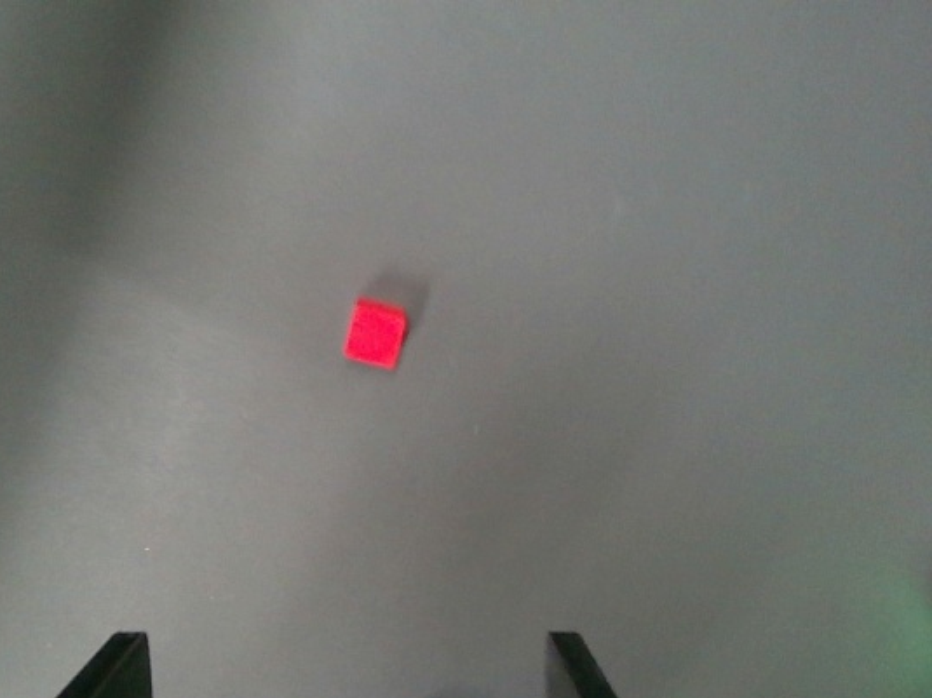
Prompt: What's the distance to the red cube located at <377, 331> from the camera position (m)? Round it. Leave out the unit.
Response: 0.48

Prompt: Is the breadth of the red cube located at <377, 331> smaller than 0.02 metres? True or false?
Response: false

